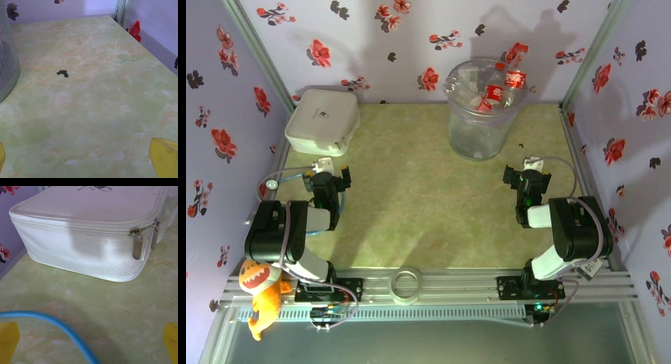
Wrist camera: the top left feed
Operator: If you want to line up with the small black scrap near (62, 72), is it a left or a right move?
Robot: Left, as far as I can tell.
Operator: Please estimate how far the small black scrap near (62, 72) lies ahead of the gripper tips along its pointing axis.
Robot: 0.170 m.
